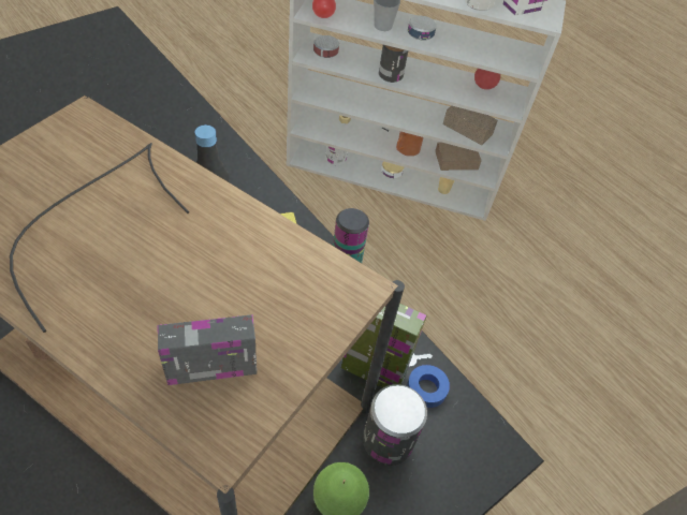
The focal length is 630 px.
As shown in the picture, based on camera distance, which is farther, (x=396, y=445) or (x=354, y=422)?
(x=354, y=422)

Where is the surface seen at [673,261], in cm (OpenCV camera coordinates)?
(120.6, 1.4, 229.2)

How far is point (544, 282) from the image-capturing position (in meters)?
2.18

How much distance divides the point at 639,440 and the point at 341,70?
1.46 m

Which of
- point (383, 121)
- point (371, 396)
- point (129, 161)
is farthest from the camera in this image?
point (383, 121)

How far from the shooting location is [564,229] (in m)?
2.34

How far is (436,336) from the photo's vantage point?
6.576 feet

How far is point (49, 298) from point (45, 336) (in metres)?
0.04

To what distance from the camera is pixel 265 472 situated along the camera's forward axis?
0.85m

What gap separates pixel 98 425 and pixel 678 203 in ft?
7.76

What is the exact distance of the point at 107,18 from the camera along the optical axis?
1488 millimetres

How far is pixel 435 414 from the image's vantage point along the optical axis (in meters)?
0.94

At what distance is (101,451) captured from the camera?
848 mm

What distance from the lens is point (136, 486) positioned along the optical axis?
83.7cm

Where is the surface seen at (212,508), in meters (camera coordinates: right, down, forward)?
(-0.171, 0.326, 0.816)

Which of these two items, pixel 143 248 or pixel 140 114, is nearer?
pixel 143 248

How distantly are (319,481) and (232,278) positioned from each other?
12.33 inches

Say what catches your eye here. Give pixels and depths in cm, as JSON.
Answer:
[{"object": "box", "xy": [207, 349], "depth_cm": 55.1}, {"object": "can", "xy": [394, 424], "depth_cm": 80.7}]
